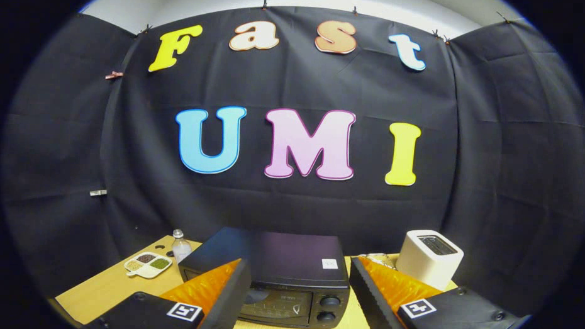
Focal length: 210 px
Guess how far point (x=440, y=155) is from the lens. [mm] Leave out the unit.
826
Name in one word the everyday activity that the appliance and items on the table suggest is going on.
Cooking
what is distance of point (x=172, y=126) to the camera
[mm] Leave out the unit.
827
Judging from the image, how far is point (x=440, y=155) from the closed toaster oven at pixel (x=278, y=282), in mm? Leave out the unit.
963
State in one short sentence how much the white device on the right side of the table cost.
I can't tell its price from the photo.
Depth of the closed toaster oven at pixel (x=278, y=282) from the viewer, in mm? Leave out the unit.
296
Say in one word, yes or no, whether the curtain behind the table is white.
No
